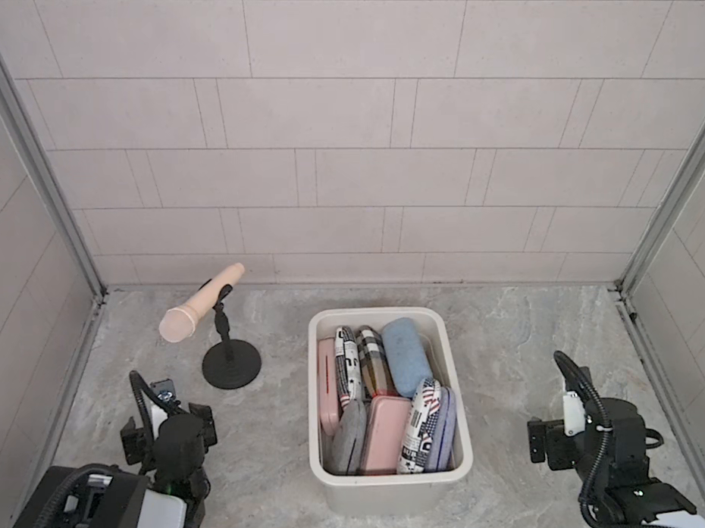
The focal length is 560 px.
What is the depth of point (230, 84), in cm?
92.8
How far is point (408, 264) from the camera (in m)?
1.22
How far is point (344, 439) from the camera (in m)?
0.81
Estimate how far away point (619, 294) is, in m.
1.24
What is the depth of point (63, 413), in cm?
103.3
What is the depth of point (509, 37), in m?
0.87
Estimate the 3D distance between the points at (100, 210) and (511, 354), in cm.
86.5
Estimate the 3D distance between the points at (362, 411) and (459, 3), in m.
0.62
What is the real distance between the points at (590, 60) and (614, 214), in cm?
33.6
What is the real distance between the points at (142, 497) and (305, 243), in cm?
74.2
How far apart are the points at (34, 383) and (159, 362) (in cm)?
21.8
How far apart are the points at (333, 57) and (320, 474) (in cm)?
64.9
